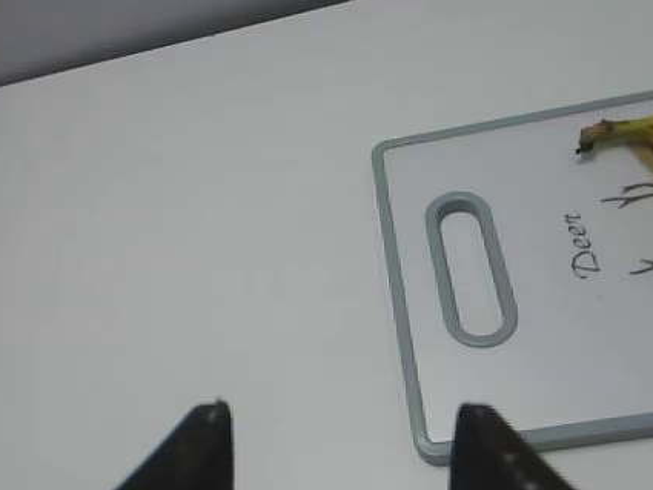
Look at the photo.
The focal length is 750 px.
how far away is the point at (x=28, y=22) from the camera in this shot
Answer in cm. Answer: It's roughly 64.2 cm from the lens.
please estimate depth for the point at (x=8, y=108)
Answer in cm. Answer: That's 64.8 cm.
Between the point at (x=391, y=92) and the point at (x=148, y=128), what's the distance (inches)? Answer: About 7.5 in, straight-line.
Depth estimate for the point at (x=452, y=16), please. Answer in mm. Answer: Somewhere near 596 mm.
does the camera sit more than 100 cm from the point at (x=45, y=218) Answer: No.
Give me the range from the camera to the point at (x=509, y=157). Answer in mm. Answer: Roughly 491 mm from the viewpoint.
